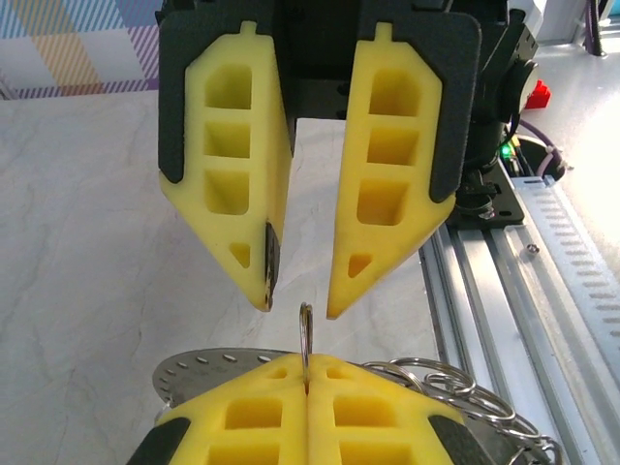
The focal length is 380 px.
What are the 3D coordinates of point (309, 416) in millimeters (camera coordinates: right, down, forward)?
(1, 31, 65)

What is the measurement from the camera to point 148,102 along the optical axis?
0.600 m

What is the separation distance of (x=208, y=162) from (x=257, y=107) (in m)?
0.017

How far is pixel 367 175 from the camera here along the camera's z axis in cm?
8.3

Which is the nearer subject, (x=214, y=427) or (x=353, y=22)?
(x=214, y=427)

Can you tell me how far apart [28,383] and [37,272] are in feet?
0.395

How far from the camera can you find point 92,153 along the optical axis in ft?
1.676

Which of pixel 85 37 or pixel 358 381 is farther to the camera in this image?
pixel 85 37

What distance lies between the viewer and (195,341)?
0.302m

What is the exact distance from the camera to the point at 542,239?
33.8 centimetres

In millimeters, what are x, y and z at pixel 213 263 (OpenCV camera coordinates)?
(-85, 28, 356)

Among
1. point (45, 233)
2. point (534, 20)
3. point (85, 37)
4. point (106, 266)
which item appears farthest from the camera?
point (85, 37)

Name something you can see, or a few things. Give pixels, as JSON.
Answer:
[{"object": "thin split ring", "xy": [306, 335]}, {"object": "flat perforated metal ring", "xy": [198, 374]}]

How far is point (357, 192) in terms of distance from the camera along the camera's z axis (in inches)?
3.29

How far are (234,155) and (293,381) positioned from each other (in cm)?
5.5

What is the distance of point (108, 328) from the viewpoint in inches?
12.47

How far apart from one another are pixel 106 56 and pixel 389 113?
74.6cm

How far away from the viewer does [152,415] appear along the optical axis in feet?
0.869
